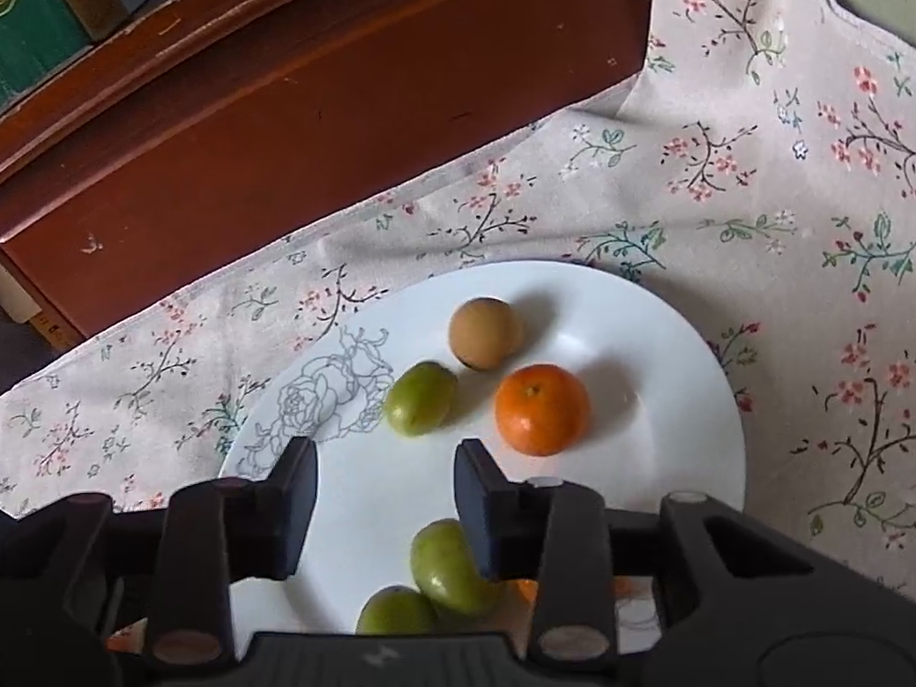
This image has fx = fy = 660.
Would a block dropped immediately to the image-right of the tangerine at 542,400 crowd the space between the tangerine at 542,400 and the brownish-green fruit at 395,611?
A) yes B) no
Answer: B) no
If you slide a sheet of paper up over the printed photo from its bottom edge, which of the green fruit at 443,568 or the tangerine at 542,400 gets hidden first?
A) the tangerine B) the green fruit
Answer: B) the green fruit
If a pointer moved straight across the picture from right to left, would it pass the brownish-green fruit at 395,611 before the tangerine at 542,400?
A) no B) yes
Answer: A) no
